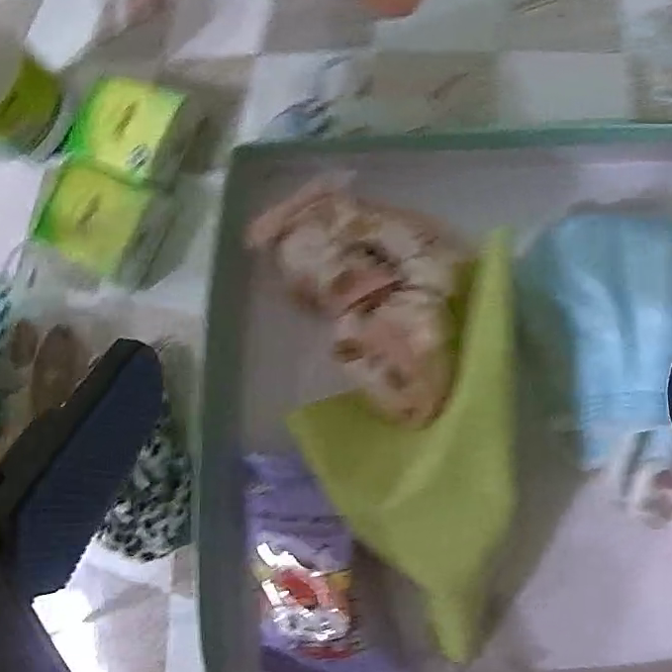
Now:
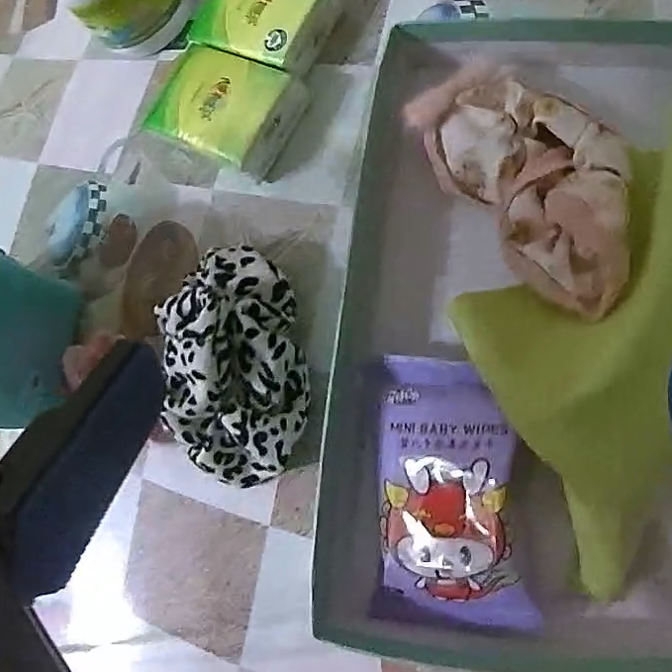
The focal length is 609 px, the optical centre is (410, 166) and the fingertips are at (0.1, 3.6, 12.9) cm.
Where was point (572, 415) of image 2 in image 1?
[398, 511]
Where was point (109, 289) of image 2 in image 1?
[20, 385]
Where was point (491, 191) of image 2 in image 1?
[326, 305]
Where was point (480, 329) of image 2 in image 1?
[314, 438]
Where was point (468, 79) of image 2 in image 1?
[304, 199]
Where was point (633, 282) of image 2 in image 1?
[450, 394]
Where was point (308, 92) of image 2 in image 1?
[173, 203]
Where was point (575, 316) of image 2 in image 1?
[398, 425]
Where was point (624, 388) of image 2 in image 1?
[444, 487]
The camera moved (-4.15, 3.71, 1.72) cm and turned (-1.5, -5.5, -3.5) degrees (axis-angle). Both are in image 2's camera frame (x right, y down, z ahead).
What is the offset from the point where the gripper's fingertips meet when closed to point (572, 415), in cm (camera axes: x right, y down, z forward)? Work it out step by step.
Same point in image 1: (398, 511)
Lens distortion: too large to triangulate
Depth by eye ≈ 15.8 cm
Right of the camera ≈ 4.6 cm
Down from the camera ≈ 7.0 cm
Offset = (right, down, depth) - fingertips = (4.6, 7.0, 15.8) - (0.1, 3.6, 12.9) = (4.5, 3.4, 2.9) cm
Between the fingers? no
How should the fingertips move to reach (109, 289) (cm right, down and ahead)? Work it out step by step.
Same point in image 1: (20, 385)
Lens distortion: too large to triangulate
Depth by eye ≈ 25.5 cm
Right of the camera ≈ -14.0 cm
Down from the camera ≈ 5.7 cm
Offset = (right, down, depth) - fingertips = (-14.0, 5.7, 25.5) - (0.1, 3.6, 12.9) = (-14.1, 2.1, 12.6) cm
Between the fingers? no
